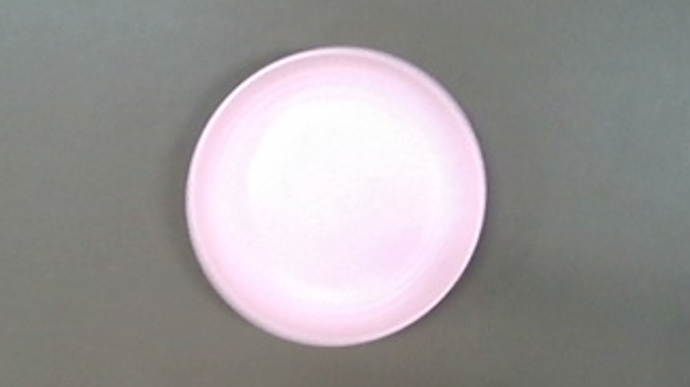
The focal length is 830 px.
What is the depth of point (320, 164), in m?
0.564
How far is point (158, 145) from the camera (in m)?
0.570
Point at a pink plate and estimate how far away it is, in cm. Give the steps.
Position in the image: (335, 181)
Endpoints: (188, 196), (484, 196)
Apparent size = 484 − 188 = 296 px
Real size ≈ 20.0 cm
Depth = focal length × real size ÷ apparent size = 830 × 20.0 ÷ 296 = 56.1 cm
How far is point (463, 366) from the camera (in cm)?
60.4
